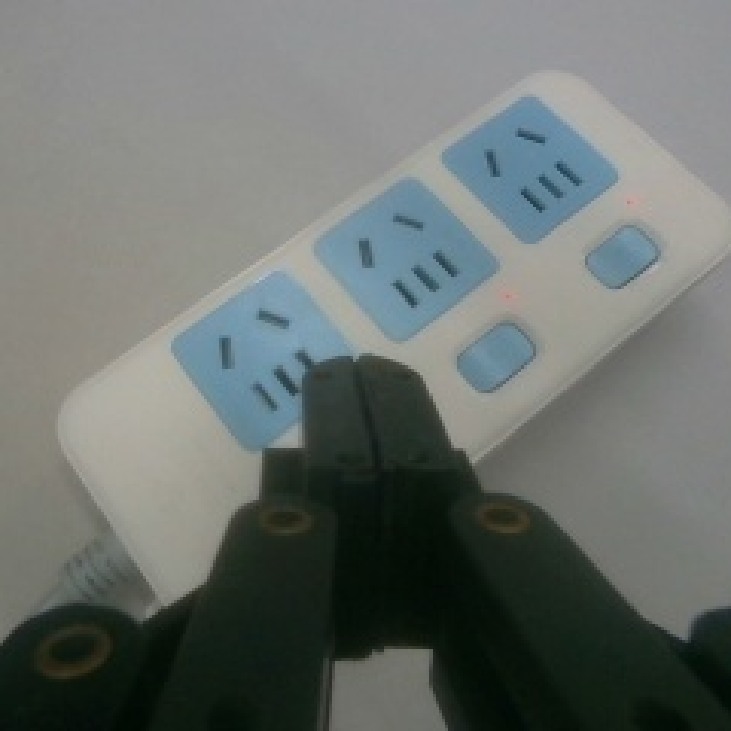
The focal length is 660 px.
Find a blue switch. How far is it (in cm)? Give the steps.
Location: (494, 354)
Opposite edges: (467, 380), (526, 332)
Size in the image = sqrt((526 - 467)**2 + (380 - 332)**2) = 76 px
Actual size ~ 1.8 cm
Depth = focal length * actual size / size in the image = 660 * 1.8 / 76 = 15.6 cm
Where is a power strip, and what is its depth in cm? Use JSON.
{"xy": [568, 242], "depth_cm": 16.2}
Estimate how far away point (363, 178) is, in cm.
20.3
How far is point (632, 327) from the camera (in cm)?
15.5
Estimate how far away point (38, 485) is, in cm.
17.4
